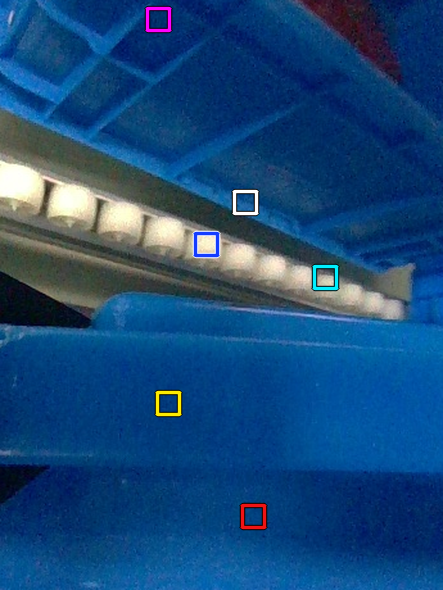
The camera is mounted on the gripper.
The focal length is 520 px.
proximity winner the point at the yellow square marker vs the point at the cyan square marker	The point at the yellow square marker
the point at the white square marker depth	38.2 cm
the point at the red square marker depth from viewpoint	21.8 cm
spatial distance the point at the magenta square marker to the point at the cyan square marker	27.1 cm
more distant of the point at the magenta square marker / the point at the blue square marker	The point at the blue square marker
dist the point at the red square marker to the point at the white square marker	23.0 cm
